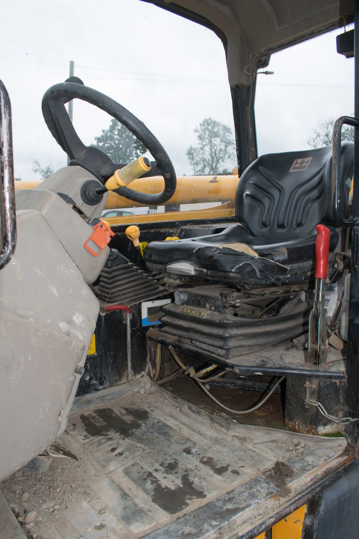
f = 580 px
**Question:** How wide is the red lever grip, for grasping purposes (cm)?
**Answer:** 3 centimetres

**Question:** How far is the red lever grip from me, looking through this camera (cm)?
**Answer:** 130 centimetres

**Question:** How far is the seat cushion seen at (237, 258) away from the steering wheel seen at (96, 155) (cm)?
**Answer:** 40 centimetres

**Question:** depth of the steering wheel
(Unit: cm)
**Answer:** 123 centimetres

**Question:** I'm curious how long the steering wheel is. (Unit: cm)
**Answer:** 34 centimetres

